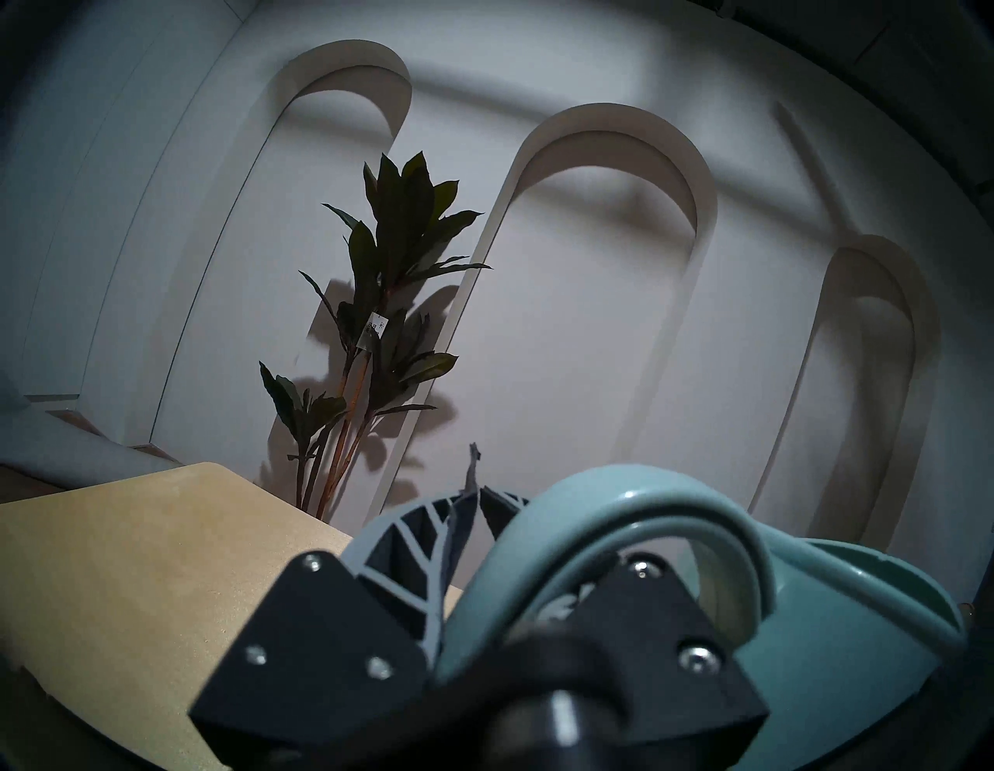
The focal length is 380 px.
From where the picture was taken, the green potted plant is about 51.6 inches away.
